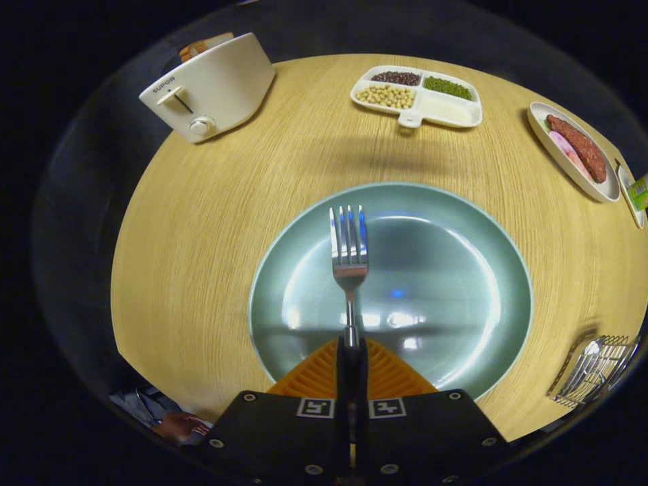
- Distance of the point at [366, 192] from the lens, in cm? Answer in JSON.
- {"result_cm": 16.0}
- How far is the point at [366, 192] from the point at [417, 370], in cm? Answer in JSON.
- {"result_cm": 16.8}
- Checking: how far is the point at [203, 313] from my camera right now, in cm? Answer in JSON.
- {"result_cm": 20.3}
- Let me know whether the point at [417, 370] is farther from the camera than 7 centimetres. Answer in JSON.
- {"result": true}
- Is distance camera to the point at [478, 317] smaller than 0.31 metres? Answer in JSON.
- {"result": true}
